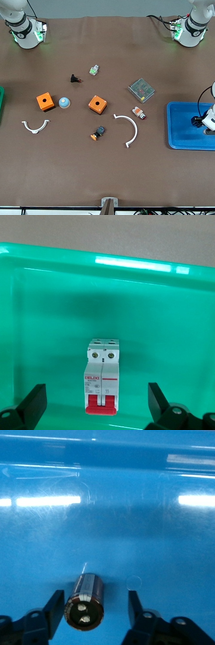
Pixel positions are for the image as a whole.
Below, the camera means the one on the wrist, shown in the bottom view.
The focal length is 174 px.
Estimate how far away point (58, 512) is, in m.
0.16
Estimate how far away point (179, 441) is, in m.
0.13
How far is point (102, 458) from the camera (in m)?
0.14
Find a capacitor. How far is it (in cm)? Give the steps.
Location: (84, 601)
Endpoints: (66, 601), (103, 601)
Apparent span = 103 − 66 = 37 px
Real span ≈ 2.7 cm
Depth = focal length × real span / apparent span = 174 × 2.7 / 37 = 12.7 cm
